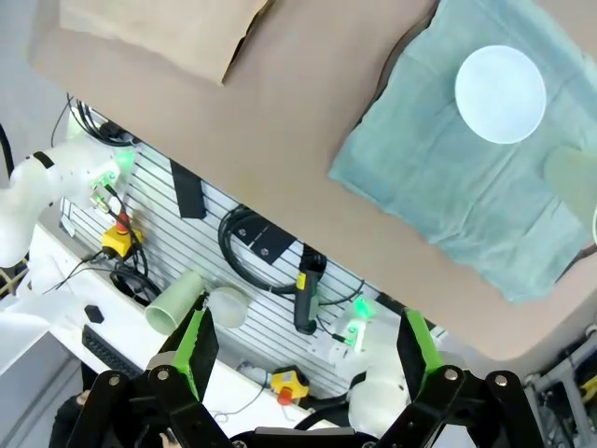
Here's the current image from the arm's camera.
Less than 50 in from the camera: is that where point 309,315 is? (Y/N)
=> Y
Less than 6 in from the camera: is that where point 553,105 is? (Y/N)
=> N
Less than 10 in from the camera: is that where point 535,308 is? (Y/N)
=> N
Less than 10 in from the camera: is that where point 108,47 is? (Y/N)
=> N
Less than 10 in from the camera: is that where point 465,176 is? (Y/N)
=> N
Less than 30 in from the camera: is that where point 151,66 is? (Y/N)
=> Y
